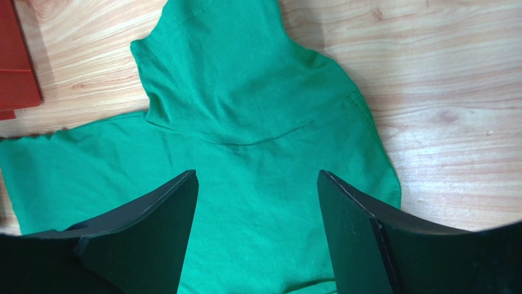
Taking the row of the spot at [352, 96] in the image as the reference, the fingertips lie below it.
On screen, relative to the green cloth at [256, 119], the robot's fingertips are lower.
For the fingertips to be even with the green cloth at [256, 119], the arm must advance 80 millimeters.
